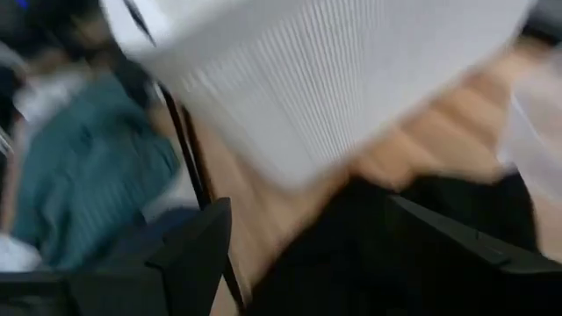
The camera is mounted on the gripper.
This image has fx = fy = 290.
**To center the black cloth at (x=332, y=276) on the gripper's axis, what sideways and vertical motion is required?**
32 millimeters right, 132 millimeters down

**How far apart are the fingertips and the teal-green cloth at (x=102, y=165)?**
276 millimeters

